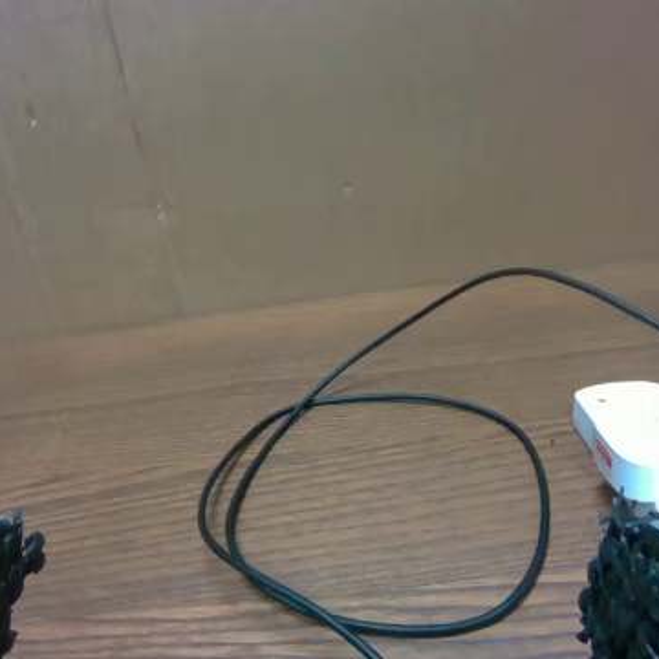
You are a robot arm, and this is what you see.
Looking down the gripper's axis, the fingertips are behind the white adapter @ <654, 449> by 166 millimetres.
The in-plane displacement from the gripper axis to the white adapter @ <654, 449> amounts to 165 millimetres right and 102 millimetres down.
